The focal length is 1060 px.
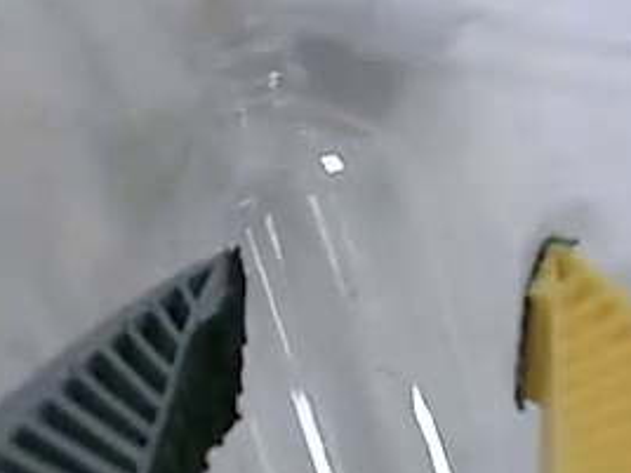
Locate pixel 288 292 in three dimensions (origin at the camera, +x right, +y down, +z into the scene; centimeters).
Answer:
(-0.5, 1.1, 21.5)

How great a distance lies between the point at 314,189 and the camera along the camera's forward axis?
223 mm

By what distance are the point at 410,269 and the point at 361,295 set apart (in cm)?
1.3

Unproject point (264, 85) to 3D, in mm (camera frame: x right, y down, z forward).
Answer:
(-11, -32, 226)

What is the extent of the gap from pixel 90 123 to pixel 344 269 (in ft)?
0.196

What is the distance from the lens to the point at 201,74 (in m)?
0.221

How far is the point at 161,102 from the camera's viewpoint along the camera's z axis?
216mm

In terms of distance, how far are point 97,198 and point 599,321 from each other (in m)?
0.114

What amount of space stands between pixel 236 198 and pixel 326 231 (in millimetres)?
20

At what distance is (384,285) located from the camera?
0.225 m

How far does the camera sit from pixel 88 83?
0.690 feet

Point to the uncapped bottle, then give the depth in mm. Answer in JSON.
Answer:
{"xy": [307, 92], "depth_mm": 228}

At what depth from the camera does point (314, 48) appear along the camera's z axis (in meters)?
0.231

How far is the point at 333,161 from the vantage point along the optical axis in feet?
0.742

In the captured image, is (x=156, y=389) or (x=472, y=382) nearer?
(x=156, y=389)

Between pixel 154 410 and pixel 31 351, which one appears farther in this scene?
pixel 31 351

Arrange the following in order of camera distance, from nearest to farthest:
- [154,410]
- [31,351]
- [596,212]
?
[154,410] → [31,351] → [596,212]

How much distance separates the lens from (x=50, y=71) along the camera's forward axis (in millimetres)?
208
